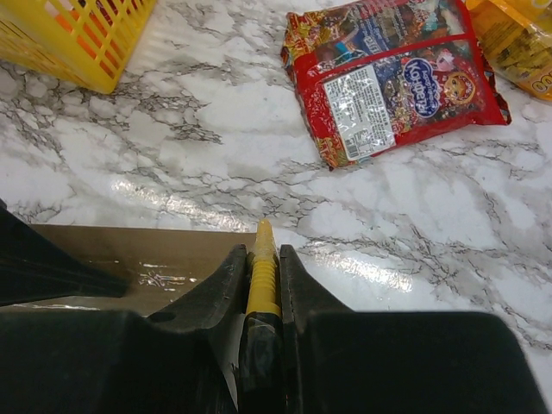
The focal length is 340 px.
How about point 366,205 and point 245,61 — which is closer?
point 366,205

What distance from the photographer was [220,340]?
2.79 inches

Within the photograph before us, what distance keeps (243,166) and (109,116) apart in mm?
189

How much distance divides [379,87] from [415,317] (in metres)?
0.408

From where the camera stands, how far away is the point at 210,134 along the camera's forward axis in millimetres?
434

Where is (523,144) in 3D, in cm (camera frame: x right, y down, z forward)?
(31.8, -8.3, 43.3)

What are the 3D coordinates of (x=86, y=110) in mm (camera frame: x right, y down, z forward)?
(-251, -128, 440)

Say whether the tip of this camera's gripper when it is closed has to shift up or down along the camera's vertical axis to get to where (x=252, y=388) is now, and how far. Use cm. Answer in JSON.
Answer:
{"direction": "down", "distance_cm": 2.0}

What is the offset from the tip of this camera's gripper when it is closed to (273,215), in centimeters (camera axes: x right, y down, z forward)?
(0.1, -1.2, 26.8)

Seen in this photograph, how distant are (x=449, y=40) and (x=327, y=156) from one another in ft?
0.650

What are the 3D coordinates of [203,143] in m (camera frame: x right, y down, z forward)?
(-0.096, -0.083, 0.432)

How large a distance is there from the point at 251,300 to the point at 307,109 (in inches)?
14.02

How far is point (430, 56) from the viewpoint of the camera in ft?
1.291

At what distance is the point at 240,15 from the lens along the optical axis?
463mm

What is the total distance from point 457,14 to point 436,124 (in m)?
0.139

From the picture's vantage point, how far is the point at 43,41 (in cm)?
31.3

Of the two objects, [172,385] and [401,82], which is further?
[401,82]

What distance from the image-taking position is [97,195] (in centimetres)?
42.1

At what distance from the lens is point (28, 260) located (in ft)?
0.532

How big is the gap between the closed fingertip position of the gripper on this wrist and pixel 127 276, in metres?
0.122

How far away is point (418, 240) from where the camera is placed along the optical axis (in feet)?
1.351

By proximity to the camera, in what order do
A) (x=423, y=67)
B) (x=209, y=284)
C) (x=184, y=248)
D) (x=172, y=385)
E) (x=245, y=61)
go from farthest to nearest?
(x=245, y=61) → (x=423, y=67) → (x=184, y=248) → (x=209, y=284) → (x=172, y=385)

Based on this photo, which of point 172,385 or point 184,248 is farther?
point 184,248

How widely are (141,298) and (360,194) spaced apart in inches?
11.31

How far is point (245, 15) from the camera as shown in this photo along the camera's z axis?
464 mm

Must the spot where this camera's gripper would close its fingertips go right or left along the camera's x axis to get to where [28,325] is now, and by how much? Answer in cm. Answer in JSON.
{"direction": "left", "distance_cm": 1.9}

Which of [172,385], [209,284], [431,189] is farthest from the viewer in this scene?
[431,189]
